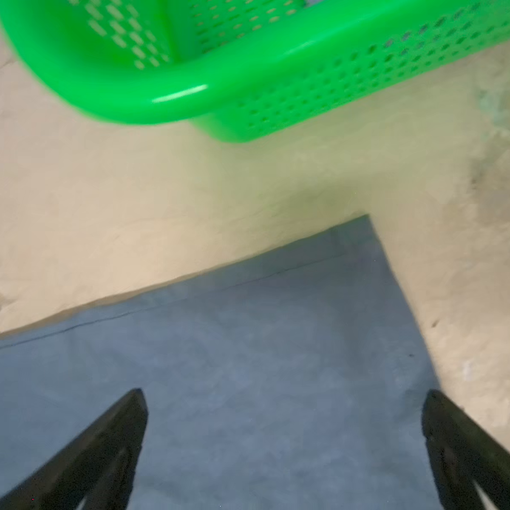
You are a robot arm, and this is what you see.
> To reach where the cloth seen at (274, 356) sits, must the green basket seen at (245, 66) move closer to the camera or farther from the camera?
farther
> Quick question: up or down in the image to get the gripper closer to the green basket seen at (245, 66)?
up
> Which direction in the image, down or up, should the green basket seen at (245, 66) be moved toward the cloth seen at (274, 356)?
down
